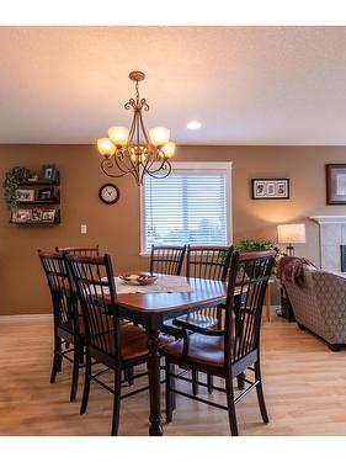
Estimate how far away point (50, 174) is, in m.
3.965
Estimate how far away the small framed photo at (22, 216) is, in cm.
392.4
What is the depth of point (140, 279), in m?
2.270
